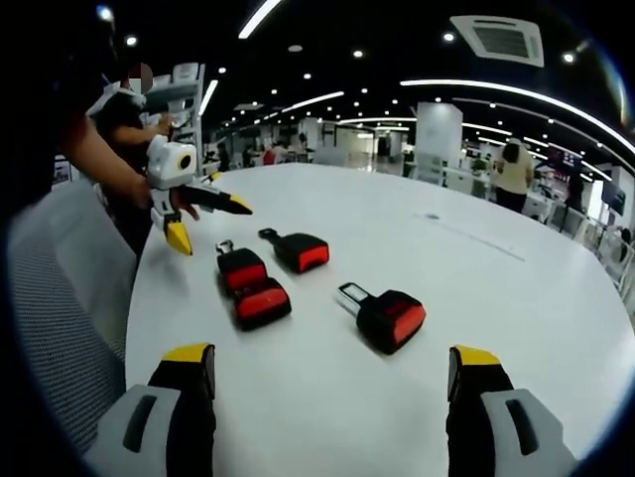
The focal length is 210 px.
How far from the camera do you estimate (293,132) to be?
5.678m

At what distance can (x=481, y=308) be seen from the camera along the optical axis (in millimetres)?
191

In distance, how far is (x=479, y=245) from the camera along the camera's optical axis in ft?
1.109

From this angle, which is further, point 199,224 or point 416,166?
point 416,166

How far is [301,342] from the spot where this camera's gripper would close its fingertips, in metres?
0.056

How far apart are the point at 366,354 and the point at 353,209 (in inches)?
15.90

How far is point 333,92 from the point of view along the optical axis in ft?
14.633

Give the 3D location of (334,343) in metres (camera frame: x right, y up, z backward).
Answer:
(0.009, -0.084, -0.170)

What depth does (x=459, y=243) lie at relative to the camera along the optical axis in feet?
1.134

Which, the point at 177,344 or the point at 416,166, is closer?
the point at 177,344

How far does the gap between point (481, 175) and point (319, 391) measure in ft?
11.476

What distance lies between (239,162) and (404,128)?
4725 millimetres

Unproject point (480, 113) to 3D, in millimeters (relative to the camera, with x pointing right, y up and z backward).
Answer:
(3958, 3359, -3413)

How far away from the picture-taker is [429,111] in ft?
11.358

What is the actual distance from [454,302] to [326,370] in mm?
166

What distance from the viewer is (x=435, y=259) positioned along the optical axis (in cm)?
29.4

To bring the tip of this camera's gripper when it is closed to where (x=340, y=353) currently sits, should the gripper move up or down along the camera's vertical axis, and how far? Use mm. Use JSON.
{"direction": "down", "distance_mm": 27}

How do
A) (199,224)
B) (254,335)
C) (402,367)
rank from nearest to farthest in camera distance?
(402,367), (254,335), (199,224)

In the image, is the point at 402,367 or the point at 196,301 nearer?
the point at 402,367

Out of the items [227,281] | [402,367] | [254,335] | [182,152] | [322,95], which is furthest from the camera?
[322,95]

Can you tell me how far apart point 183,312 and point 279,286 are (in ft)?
0.395

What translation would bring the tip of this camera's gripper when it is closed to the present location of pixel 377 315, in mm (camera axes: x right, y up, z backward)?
(40, 4, -40)

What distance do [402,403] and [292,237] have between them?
0.799 ft

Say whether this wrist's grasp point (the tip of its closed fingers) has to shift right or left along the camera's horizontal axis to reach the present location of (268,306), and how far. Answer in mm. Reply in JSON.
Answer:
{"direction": "left", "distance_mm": 54}

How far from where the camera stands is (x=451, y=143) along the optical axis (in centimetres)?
346.2

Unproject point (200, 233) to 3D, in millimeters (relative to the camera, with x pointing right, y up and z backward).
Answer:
(-257, 28, -384)

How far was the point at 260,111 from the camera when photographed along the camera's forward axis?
17.373ft
